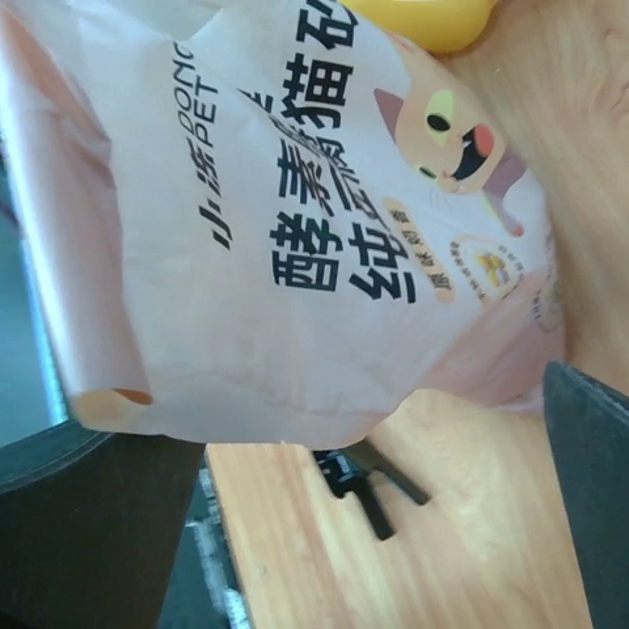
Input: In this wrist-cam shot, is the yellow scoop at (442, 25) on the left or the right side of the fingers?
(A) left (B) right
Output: B
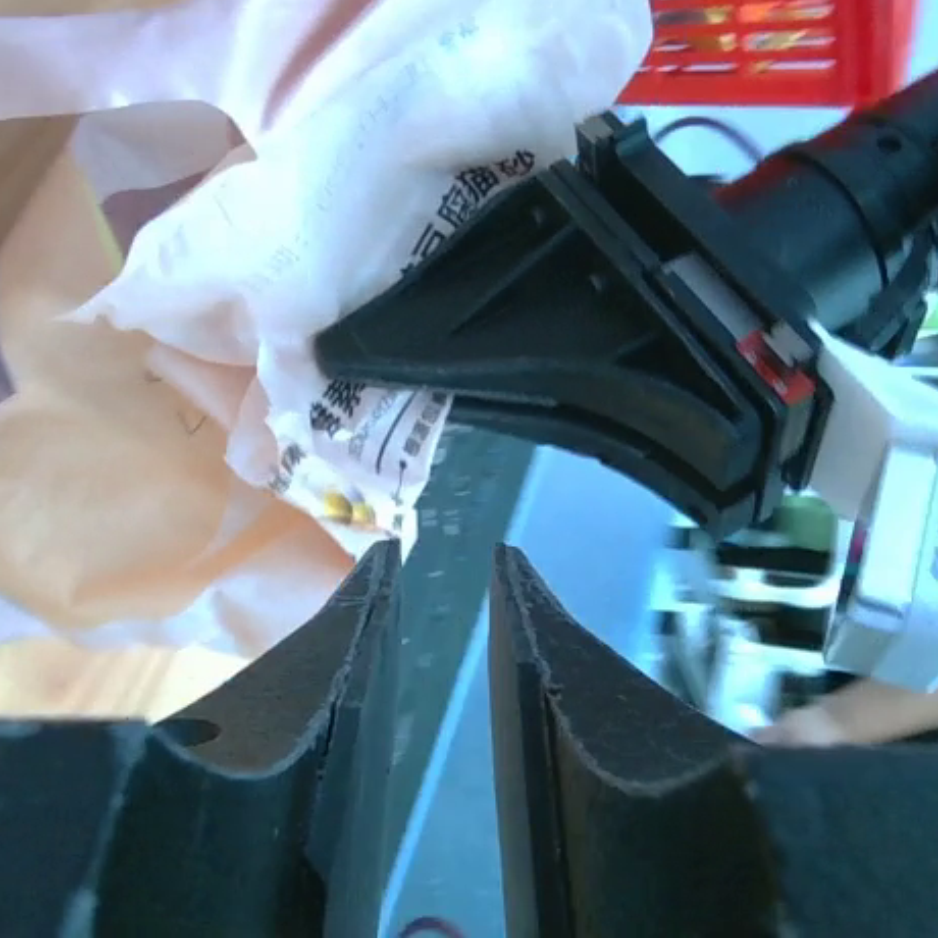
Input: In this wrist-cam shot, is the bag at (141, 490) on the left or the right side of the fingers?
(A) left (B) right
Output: A
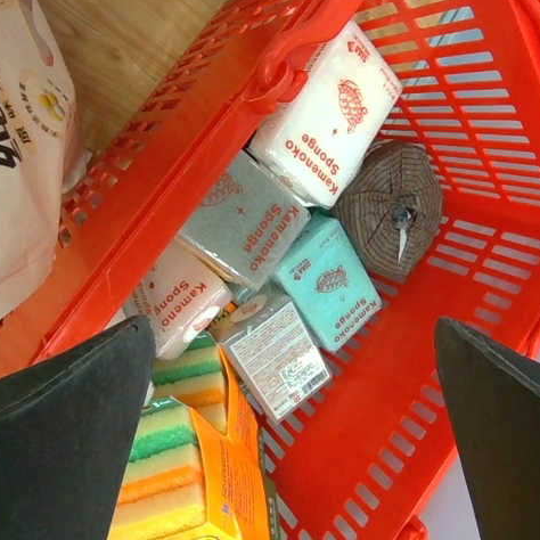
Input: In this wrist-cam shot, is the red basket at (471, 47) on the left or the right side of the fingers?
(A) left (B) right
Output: B
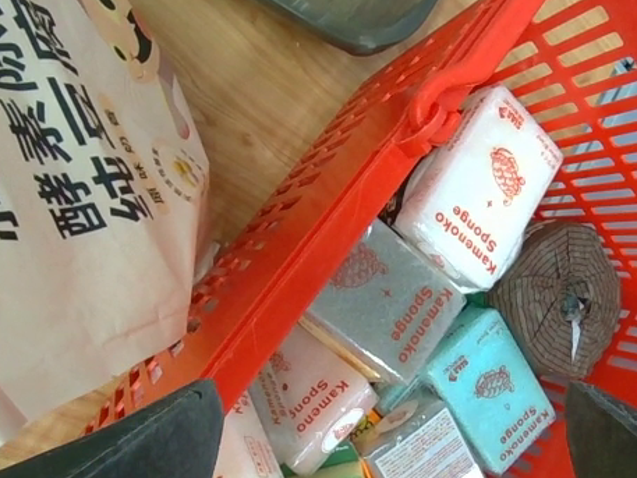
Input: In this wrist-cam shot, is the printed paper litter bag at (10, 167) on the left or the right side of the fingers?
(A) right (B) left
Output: B
